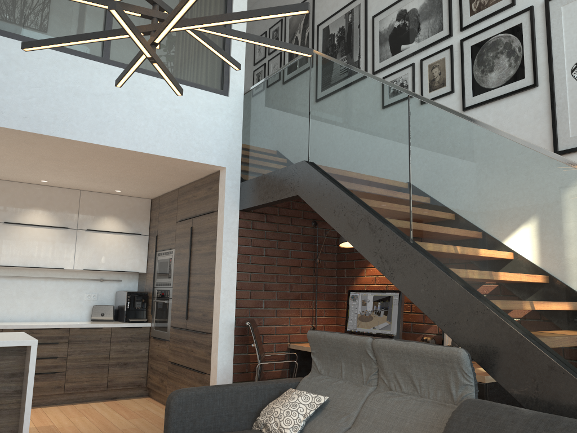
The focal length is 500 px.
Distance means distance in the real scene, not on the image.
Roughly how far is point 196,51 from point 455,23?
2365 mm

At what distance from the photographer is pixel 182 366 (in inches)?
199

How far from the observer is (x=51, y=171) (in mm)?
5073

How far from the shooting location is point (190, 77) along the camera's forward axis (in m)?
4.68

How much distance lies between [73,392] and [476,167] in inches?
190

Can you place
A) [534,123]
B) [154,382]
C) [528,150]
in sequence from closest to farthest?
1. [528,150]
2. [534,123]
3. [154,382]

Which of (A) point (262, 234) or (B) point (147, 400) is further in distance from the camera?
(B) point (147, 400)

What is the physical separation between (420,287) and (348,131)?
1308mm

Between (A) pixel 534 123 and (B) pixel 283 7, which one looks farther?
(A) pixel 534 123

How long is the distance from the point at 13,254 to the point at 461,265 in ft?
15.9

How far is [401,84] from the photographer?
15.8 ft

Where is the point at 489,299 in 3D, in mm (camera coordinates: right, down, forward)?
(1015, 417, 2526)

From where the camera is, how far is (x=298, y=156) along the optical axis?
13.4 feet

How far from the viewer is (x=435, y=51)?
452cm

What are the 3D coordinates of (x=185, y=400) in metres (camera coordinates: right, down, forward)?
(-0.60, 1.07, 2.91)

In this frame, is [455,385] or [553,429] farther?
[455,385]

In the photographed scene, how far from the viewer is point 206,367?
15.2 feet

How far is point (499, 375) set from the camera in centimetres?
239

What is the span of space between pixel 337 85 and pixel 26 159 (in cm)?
296

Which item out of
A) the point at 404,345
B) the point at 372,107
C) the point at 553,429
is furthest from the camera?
the point at 372,107

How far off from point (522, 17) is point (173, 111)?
2955 millimetres

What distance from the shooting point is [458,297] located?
2.62 meters

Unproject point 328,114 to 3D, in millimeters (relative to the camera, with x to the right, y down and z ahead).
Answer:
(307, -776, 3814)
